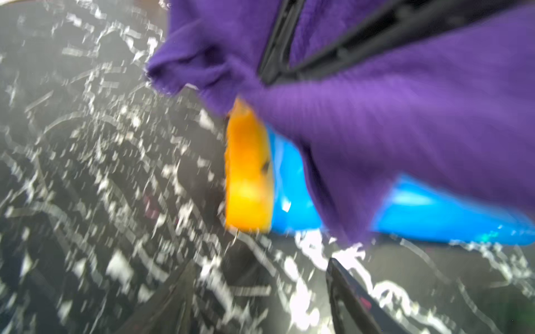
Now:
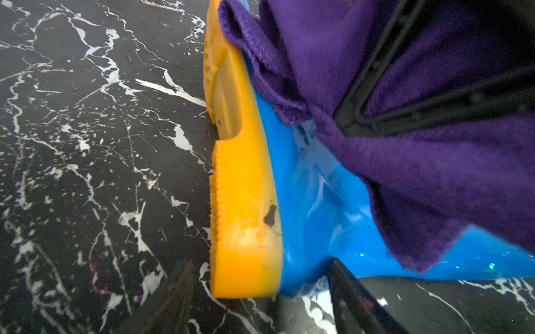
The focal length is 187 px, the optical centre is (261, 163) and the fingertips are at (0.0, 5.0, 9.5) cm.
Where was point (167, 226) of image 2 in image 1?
[195, 176]
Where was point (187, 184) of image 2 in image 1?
[209, 151]
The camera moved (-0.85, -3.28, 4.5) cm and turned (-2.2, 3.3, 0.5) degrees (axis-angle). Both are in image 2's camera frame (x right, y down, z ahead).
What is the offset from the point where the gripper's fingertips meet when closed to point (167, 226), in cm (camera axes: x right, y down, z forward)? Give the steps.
Same point in image 1: (195, 176)
Lens distortion: small
With the camera's turn undone = (195, 176) rotated by (2.2, -3.3, -0.5) degrees = (183, 170)
Shift in y = 170 - 226 = -56 px
Pixels from centre = 170 - 163 = 7 px
Depth = (focal length × move down - pixels from centre × move ahead) / shift = (187 × (-3.28) - 7 × 4.5) / (-56) = (-613.36 - 31.5) / (-56) = -644.86 / (-56) = 11.5 cm
Right of the camera ≈ -5.8 cm
Down from the camera ≈ 3.6 cm
Offset = (right, down, depth) - fingertips = (-5.8, 3.6, 11.5) - (0.0, 5.0, 9.5) = (-5.8, -1.4, 2.0) cm
Would closing now pinch that exact spot? no
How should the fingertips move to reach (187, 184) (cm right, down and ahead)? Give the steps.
Same point in image 1: (209, 151)
Lens distortion: small
With the camera's turn undone = (209, 151) rotated by (2.2, -3.3, -0.5) degrees = (197, 144)
Shift in y = 144 - 184 = -40 px
Pixels from centre = 144 - 163 = -19 px
Depth = (focal length × move down - pixels from centre × move ahead) / shift = (187 × (-3.28) - (-19) × 4.5) / (-40) = (-613.36 - (-85.5)) / (-40) = -527.86 / (-40) = 13.2 cm
Right of the camera = (x - centre x) × depth / focal length = (187 - 261) × 13.2 / 187 = -5.2 cm
Down from the camera = (y - centre y) × depth / focal length = (184 - 163) × 13.2 / 187 = 1.5 cm
Offset = (right, down, depth) - fingertips = (-5.2, 1.5, 13.2) - (0.0, 5.0, 9.5) = (-5.2, -3.5, 3.7) cm
Would closing now pinch that exact spot? no
